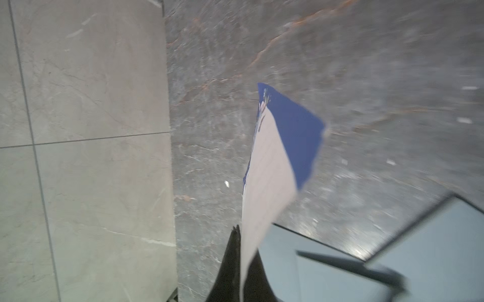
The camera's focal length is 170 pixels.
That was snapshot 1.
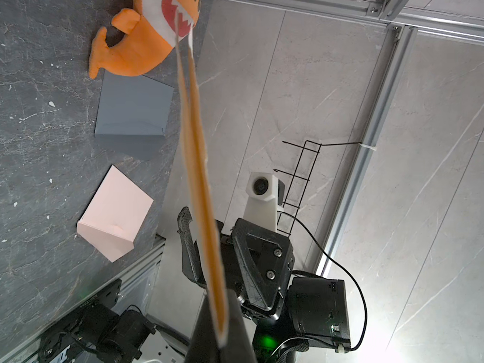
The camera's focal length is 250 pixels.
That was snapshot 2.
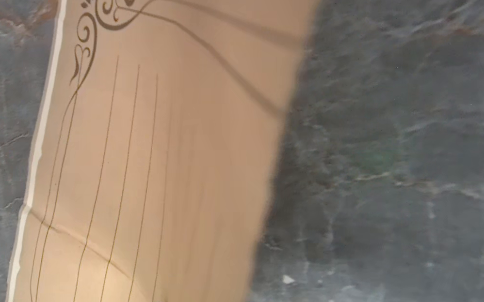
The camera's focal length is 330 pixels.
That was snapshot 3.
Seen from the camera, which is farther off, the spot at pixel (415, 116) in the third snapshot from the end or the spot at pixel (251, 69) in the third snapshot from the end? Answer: the spot at pixel (251, 69) in the third snapshot from the end
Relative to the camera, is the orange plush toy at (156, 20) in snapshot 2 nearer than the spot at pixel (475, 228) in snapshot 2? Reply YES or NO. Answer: YES
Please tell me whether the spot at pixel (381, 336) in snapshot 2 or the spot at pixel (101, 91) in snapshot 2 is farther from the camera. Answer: the spot at pixel (381, 336) in snapshot 2
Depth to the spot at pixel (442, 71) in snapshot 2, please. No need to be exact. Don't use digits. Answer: sixty-one centimetres
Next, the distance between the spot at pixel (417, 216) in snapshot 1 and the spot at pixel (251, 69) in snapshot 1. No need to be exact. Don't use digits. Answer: twenty-four centimetres
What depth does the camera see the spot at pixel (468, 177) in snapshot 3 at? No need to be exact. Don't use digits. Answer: ten centimetres
